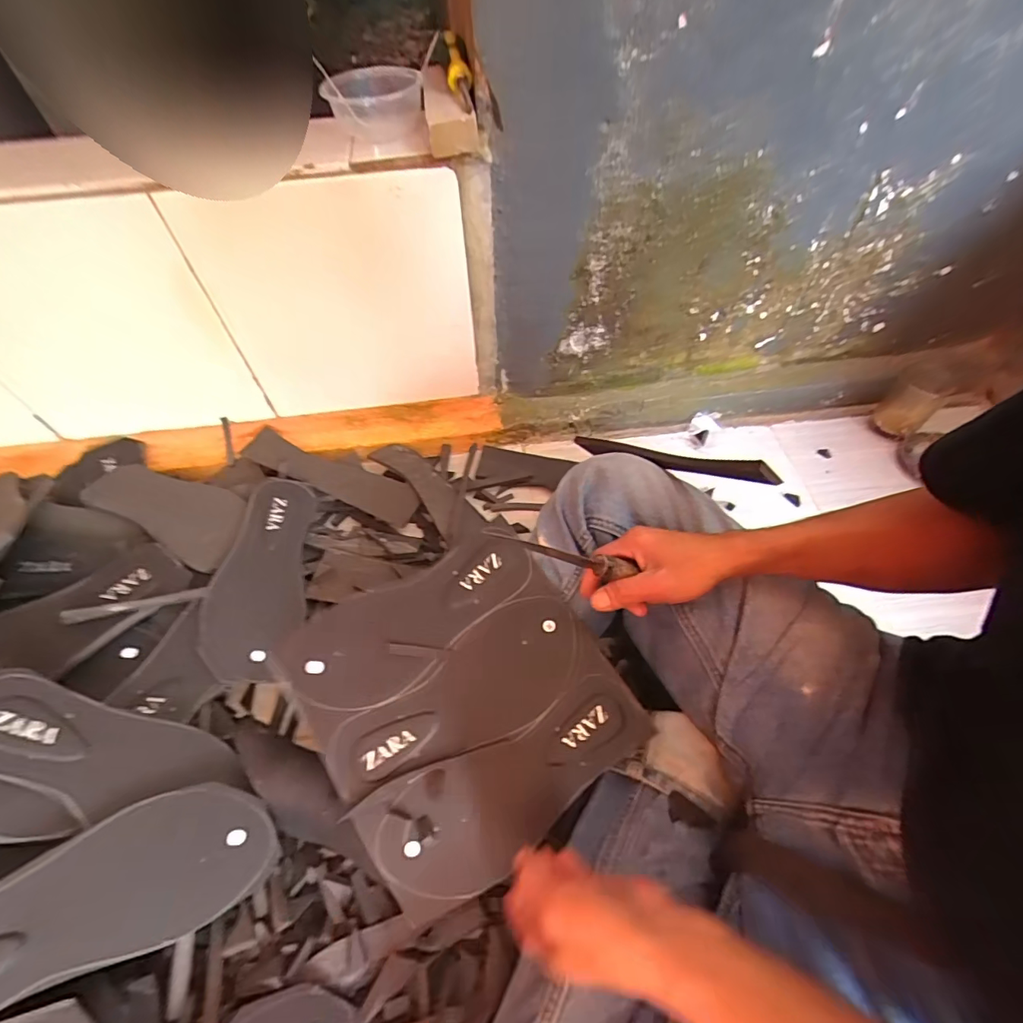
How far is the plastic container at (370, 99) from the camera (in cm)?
52.5
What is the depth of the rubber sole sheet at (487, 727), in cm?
44.4
